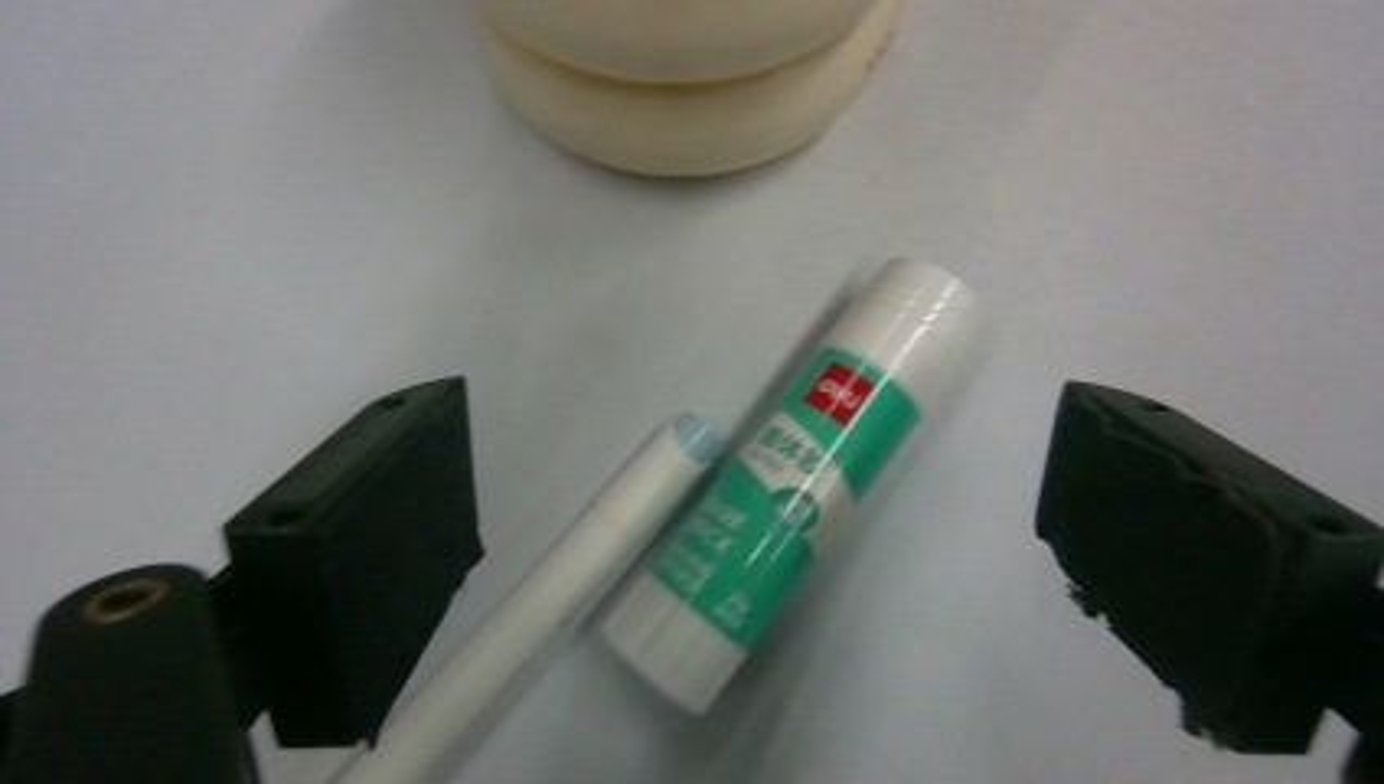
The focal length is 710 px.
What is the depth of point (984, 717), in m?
0.144
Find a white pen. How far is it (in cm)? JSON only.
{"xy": [435, 726], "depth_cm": 13.7}
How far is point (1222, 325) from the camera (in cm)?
16.4
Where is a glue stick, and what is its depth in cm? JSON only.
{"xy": [690, 622], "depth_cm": 12.5}
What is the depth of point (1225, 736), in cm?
6.7
